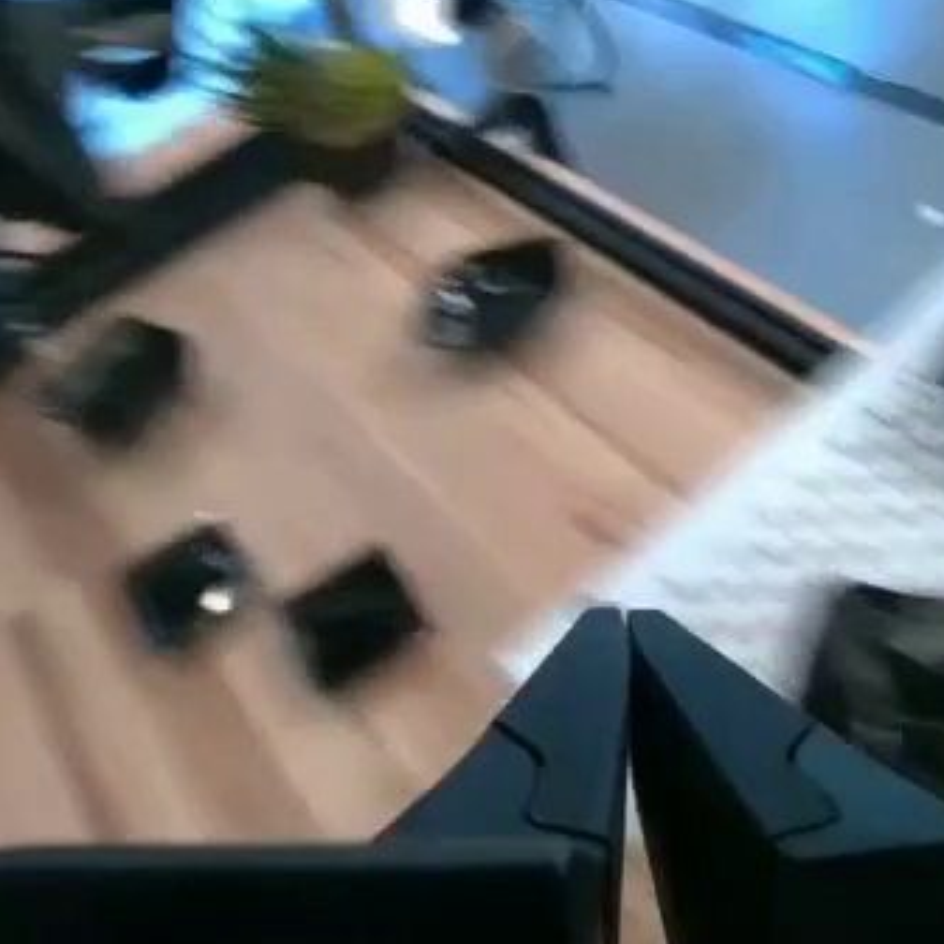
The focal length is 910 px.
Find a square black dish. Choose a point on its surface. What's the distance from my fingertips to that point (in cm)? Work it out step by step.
Where the fingertips would meet: at (636, 641), depth ~ 10.9 cm
Square black dish: at (189, 580), depth ~ 47.2 cm
Forward = object depth - fingertip depth = 47.2 - 10.9 = 36.3 cm
Right of the fingertips ~ -19.7 cm
Down from the fingertips ~ 3.0 cm
Distance = sqrt(forward**2 + right**2 + down**2) = sqrt(36.3**2 + (-19.7)**2 + 3.0**2) = 41.4 cm
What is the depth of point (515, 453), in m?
0.490
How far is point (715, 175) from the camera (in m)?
1.995
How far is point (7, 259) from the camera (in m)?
0.664
